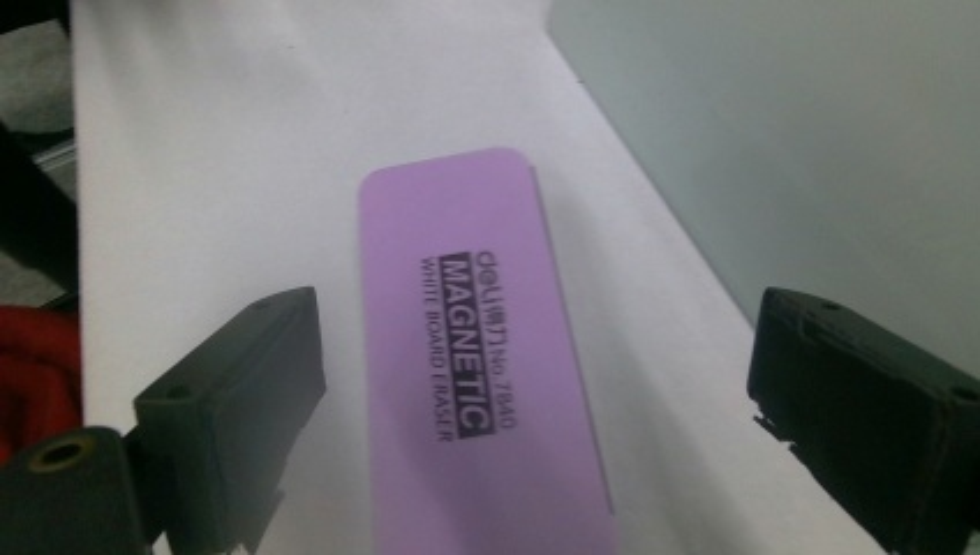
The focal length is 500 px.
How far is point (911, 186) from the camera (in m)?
0.10
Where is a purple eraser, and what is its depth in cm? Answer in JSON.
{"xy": [488, 482], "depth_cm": 10.6}
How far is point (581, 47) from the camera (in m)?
0.19
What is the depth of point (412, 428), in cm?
11.2
